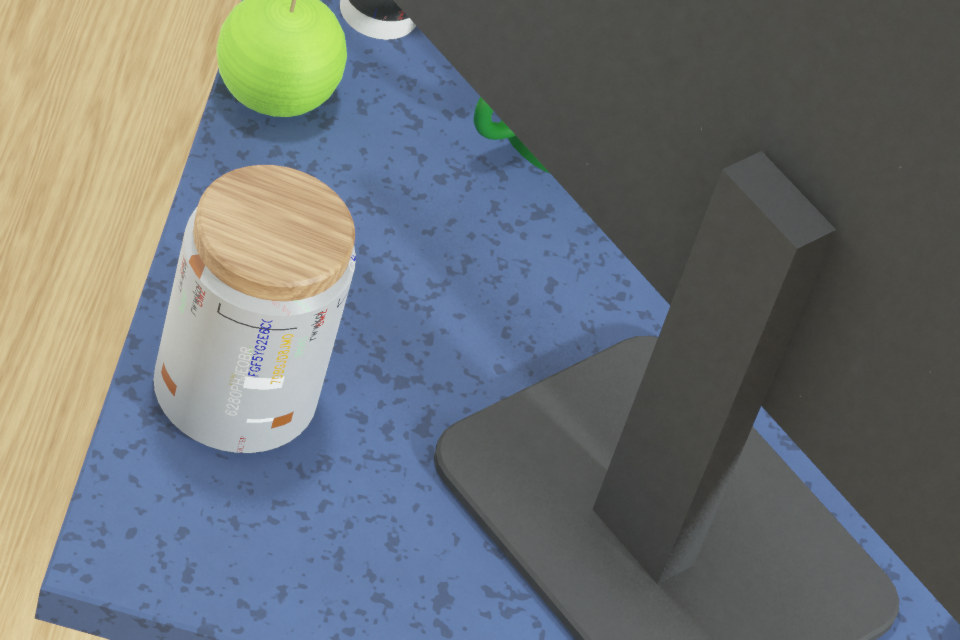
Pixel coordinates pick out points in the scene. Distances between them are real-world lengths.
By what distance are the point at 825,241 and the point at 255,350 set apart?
1.005 feet

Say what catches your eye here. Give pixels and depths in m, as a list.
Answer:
- jar (255, 308): 1.812 m

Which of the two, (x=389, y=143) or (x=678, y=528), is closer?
(x=678, y=528)

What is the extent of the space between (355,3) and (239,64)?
113 mm

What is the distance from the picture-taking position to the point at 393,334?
1.978m

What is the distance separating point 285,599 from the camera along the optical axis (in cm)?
185.3

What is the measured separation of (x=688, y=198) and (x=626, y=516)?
0.632ft

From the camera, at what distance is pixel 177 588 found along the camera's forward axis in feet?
6.048

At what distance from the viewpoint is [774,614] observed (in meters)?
1.898

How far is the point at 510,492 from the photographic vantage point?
6.277ft

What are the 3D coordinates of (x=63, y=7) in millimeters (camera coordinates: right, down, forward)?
(-360, -270, 3168)

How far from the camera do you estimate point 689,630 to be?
6.168 ft

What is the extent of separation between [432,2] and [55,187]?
46.36 inches

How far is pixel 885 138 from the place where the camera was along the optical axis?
165.3 cm

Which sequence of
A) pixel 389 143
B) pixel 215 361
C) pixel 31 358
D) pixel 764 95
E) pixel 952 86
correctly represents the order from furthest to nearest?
1. pixel 31 358
2. pixel 389 143
3. pixel 215 361
4. pixel 764 95
5. pixel 952 86

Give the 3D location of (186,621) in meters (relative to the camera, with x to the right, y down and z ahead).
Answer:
(-0.147, 0.151, 1.832)

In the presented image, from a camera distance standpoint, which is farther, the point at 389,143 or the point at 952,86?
the point at 389,143

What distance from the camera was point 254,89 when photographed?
2023 mm
